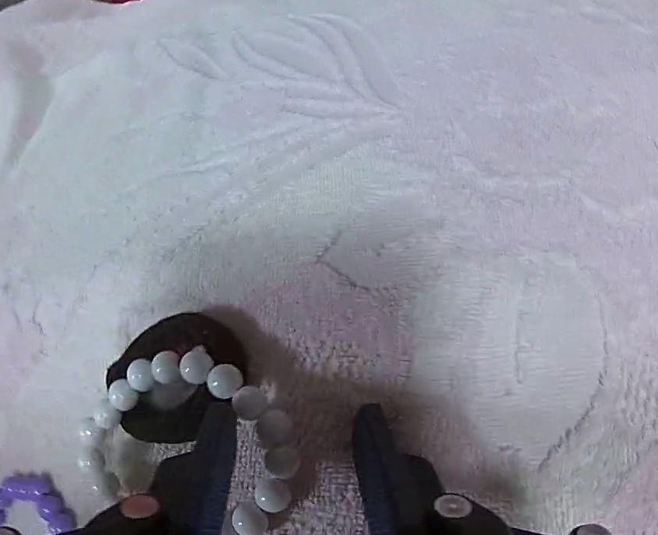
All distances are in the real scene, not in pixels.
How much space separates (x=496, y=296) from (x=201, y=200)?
12.0 cm

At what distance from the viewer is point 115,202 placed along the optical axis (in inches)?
8.18

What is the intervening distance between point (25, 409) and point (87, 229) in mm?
88

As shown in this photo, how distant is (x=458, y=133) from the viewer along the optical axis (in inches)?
6.75

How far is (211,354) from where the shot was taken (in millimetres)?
136

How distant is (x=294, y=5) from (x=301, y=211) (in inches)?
7.33

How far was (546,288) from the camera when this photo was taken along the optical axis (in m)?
0.131

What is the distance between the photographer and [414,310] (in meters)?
0.137

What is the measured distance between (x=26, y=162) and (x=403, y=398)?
0.301 m

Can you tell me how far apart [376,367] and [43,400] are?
0.429 ft

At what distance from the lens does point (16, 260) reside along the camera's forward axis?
0.213 m

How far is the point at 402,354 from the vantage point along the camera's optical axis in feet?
0.431

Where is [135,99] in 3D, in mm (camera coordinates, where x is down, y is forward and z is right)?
(-107, 267, -118)

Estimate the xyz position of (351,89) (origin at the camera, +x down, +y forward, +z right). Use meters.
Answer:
(-0.080, 0.204, 0.011)

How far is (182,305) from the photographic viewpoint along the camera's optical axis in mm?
160

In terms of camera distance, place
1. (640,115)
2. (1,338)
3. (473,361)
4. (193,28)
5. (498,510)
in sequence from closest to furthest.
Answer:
(498,510), (473,361), (640,115), (1,338), (193,28)

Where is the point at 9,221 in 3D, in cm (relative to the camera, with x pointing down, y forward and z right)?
(-3.1, 24.2, -19.2)

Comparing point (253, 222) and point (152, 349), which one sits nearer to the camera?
point (152, 349)

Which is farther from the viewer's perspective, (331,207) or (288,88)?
(288,88)

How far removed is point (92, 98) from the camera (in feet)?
0.978

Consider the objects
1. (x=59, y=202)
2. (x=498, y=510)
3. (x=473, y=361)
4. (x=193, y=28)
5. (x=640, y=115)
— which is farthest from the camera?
(x=193, y=28)

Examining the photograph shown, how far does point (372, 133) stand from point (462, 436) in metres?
0.117

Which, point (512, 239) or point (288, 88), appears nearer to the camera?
point (512, 239)
